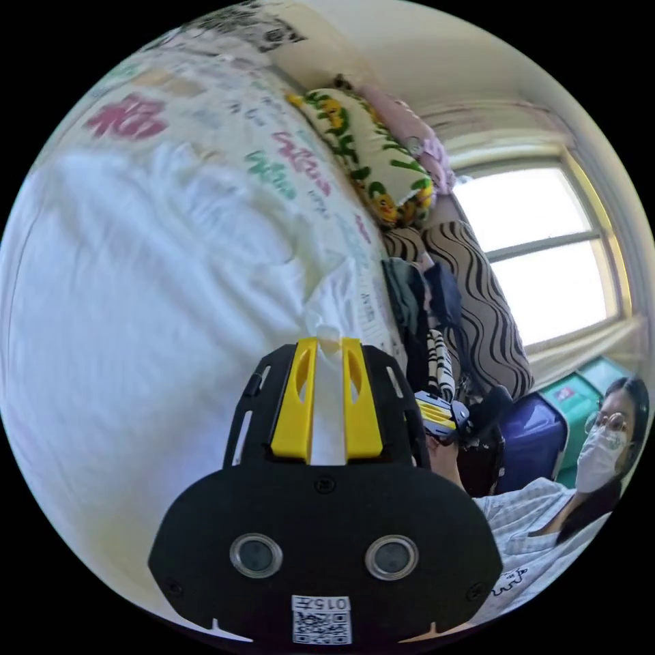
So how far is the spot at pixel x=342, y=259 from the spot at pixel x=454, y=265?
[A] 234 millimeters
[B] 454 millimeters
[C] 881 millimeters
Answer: [C]
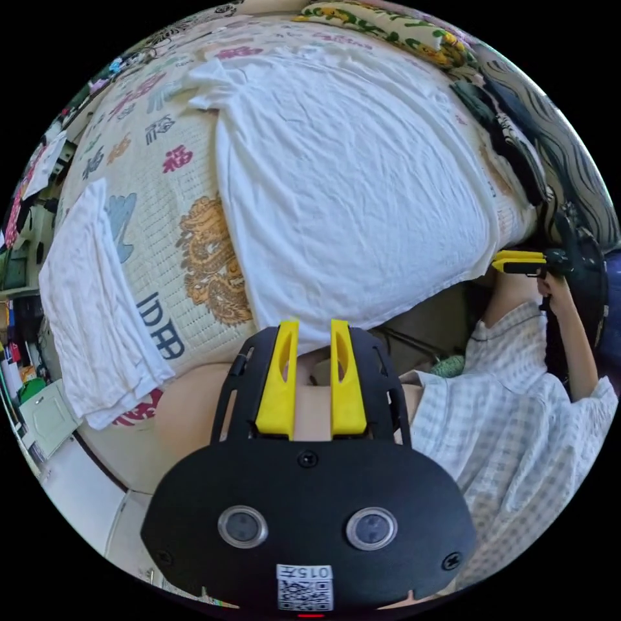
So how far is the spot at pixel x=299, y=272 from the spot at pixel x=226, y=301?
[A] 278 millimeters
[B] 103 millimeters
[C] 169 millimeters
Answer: [B]
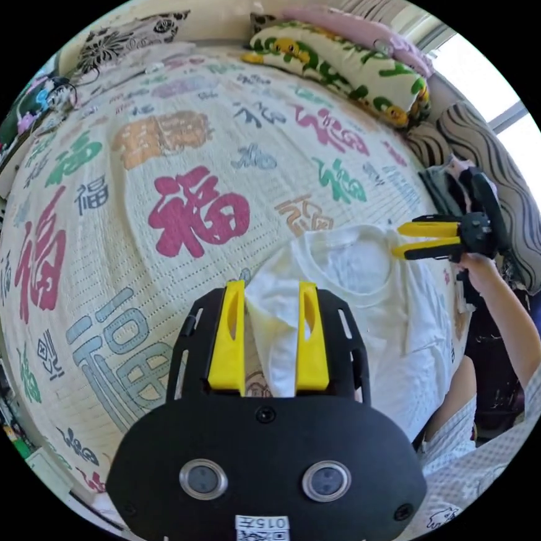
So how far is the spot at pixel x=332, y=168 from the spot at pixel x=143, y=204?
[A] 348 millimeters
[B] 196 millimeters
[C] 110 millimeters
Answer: [A]
